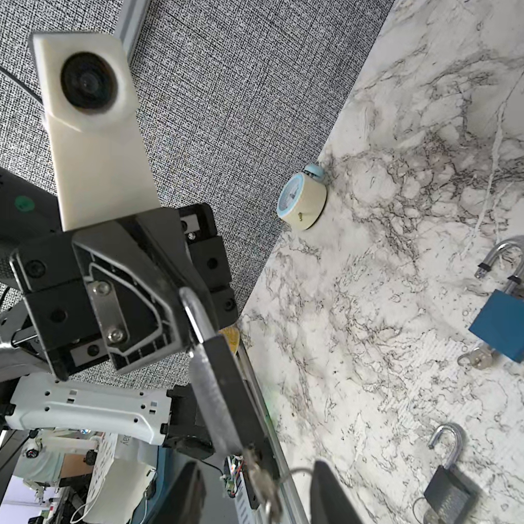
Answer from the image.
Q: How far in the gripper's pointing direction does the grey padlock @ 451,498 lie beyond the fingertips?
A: 10.2 cm
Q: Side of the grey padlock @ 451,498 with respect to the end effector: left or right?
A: right
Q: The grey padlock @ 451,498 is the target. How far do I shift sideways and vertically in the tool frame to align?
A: right 15.0 cm / down 16.7 cm
